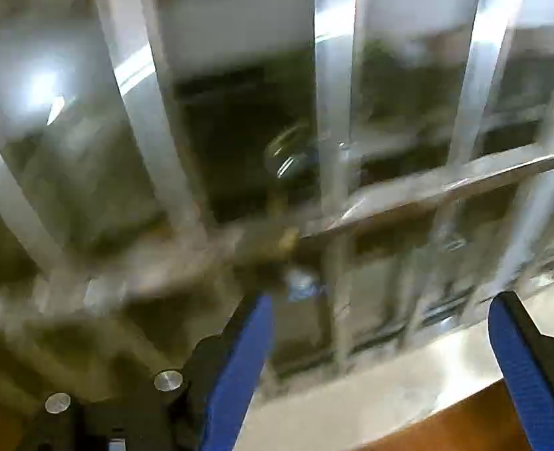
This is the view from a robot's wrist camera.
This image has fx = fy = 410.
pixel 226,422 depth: 7.3 cm.
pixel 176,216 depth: 31.8 cm.
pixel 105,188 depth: 28.4 cm.
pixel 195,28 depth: 21.6 cm.
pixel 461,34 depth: 25.3 cm.
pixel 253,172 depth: 30.6 cm.
